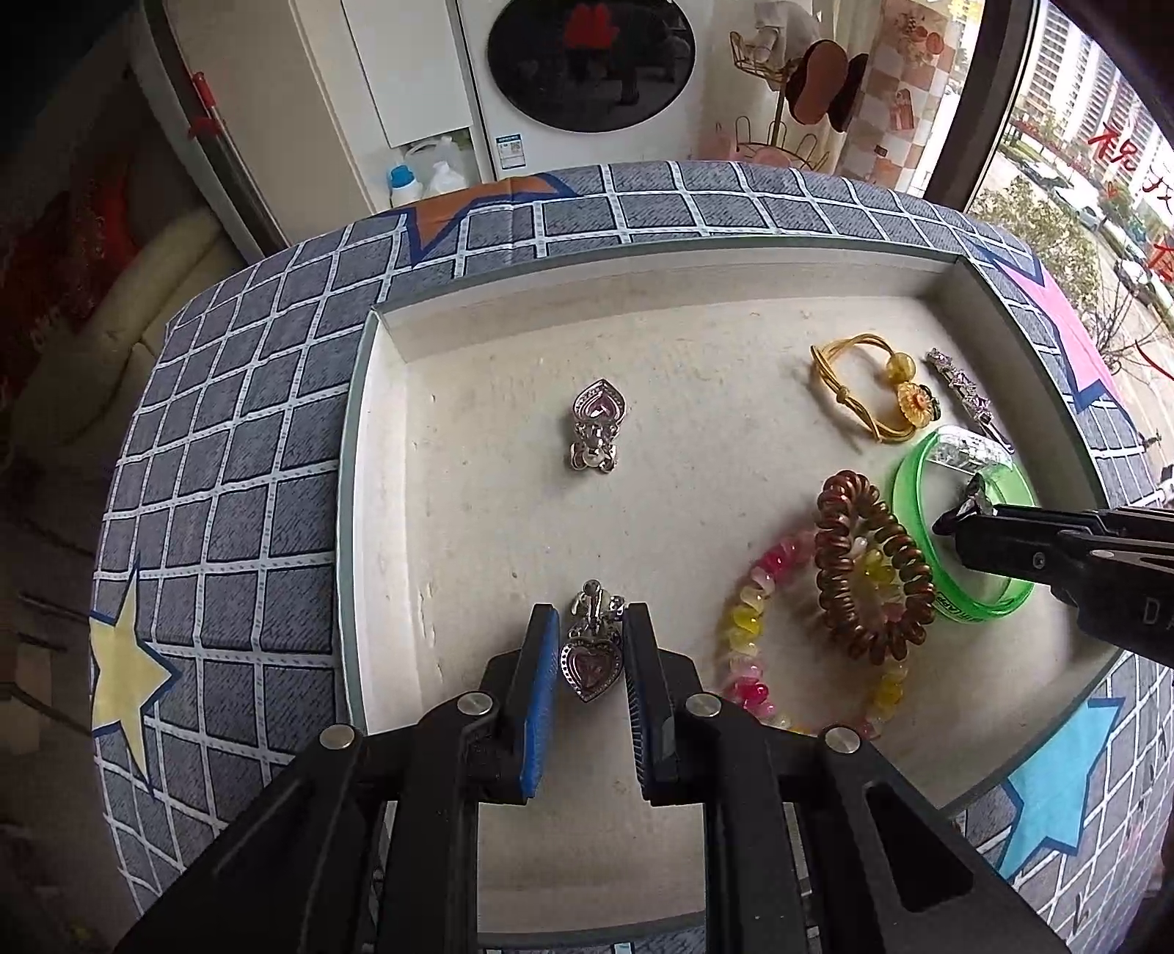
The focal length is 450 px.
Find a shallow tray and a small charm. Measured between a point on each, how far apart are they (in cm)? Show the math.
Shallow tray: pixel (467, 521), depth ≈ 14.7 cm
Small charm: pixel (596, 412), depth ≈ 15.1 cm
Gap across the image ≈ 5.7 cm
Depth gap = 15.1 - 14.7 = 0.4 cm
Total distance = √(gap across the image² + depth gap²) = √(5.7² + 0.4²) = 5.7 cm
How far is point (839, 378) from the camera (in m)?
0.160
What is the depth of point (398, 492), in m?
0.150
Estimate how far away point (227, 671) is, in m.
0.132
